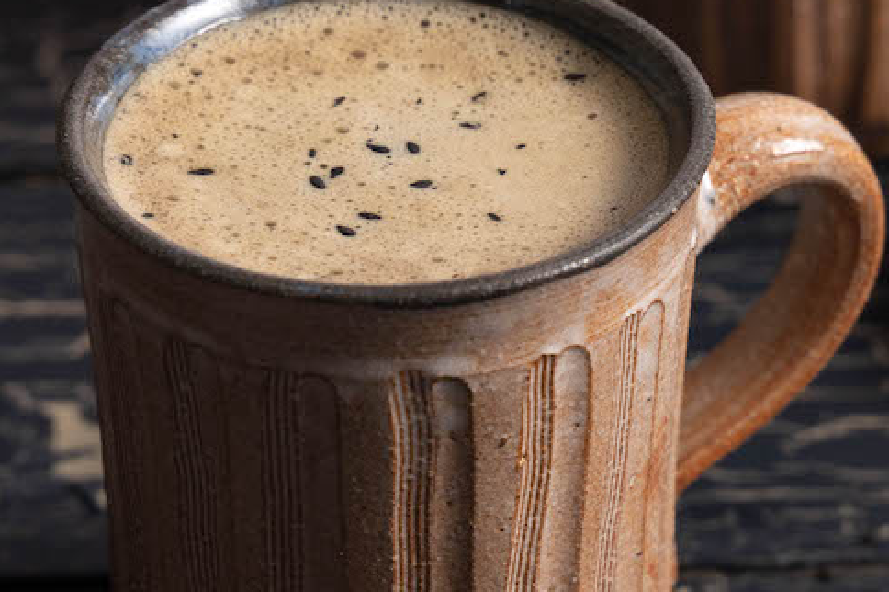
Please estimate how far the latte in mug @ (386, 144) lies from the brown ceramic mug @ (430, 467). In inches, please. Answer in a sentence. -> From the latte in mug @ (386, 144) to the brown ceramic mug @ (430, 467) it is 1.9 in.
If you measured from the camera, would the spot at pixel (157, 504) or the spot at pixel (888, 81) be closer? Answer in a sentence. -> Comparing the spot at pixel (157, 504) and the spot at pixel (888, 81), the smaller distance from the camera belongs to the spot at pixel (157, 504).
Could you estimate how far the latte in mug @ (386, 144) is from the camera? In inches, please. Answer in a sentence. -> The z-distance from the camera to the latte in mug @ (386, 144) is 21.0 in.
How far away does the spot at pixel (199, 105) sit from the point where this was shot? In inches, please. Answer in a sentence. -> Relative to the camera, the spot at pixel (199, 105) sits at a depth of 21.1 in.
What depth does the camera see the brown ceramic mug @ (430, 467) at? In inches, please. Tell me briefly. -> The depth of the brown ceramic mug @ (430, 467) is 19.9 in.
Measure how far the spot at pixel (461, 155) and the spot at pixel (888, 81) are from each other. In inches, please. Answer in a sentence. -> The actual distance between the spot at pixel (461, 155) and the spot at pixel (888, 81) is close to 6.7 in.
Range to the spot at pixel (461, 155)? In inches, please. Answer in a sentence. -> The camera sees the spot at pixel (461, 155) at a depth of 20.9 in.
